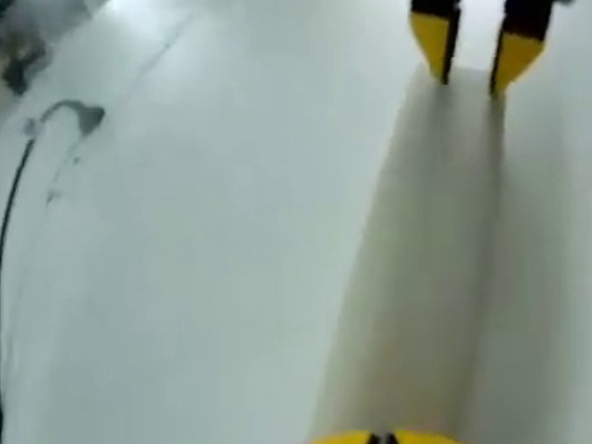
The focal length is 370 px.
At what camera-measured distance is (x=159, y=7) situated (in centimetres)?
52.7

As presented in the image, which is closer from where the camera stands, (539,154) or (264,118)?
(539,154)

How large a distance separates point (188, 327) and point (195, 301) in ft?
0.049

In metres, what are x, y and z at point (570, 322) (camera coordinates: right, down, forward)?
(0.124, 0.043, 0.125)

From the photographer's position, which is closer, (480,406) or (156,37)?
(480,406)

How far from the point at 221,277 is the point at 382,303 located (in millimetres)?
100

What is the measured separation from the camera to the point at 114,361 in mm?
197

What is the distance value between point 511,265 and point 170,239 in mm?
200

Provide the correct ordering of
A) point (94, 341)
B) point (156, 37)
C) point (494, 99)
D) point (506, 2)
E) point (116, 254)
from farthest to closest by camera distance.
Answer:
point (156, 37) > point (116, 254) > point (94, 341) > point (494, 99) > point (506, 2)

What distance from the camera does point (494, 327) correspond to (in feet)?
0.451

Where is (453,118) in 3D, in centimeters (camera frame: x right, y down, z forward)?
(7.5, -5.4, 16.4)

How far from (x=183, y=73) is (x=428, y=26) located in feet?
0.868

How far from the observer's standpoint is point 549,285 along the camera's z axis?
137 millimetres

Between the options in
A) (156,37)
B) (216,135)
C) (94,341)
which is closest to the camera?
(94,341)

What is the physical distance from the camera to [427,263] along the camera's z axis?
130 millimetres

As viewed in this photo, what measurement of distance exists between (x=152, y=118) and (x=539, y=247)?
0.322 meters

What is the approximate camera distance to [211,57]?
33.4 cm

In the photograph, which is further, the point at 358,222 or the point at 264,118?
the point at 264,118

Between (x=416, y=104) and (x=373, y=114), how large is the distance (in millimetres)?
47

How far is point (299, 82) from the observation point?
26.4 centimetres

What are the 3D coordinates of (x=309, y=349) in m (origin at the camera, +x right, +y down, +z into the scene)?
(0.005, 0.059, 0.162)

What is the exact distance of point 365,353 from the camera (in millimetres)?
125

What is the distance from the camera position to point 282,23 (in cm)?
33.0
